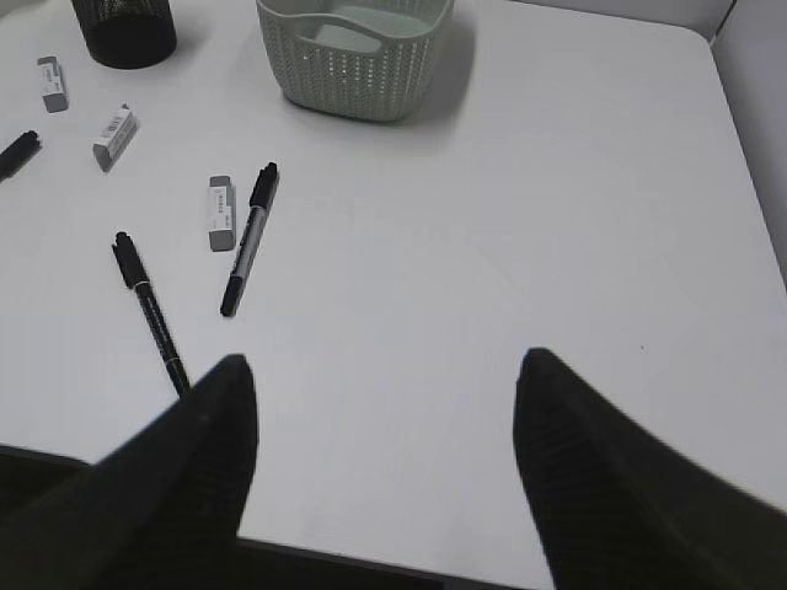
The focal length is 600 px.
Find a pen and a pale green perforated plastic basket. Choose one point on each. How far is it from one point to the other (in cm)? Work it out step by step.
Pen: at (268, 177), depth ~ 45.6 cm
Pale green perforated plastic basket: at (351, 58), depth ~ 45.7 cm
Gap across the image ~ 10.9 cm
Depth gap = 45.7 - 45.6 = 0.1 cm
Straight-line distance = sqrt(gap across the image**2 + depth gap**2) = sqrt(10.9**2 + 0.1**2) = 10.9 cm
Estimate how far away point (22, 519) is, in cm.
6.8
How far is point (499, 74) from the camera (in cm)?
57.5
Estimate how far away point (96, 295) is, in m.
0.390
